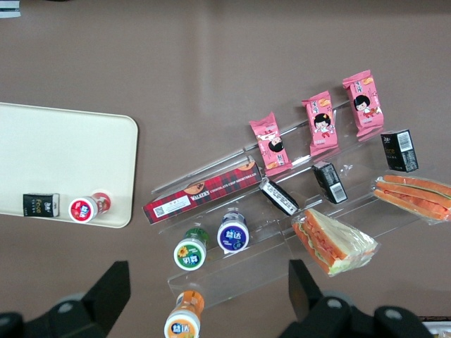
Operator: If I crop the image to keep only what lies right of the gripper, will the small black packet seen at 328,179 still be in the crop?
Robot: yes
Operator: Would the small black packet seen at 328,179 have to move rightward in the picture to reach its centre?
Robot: no
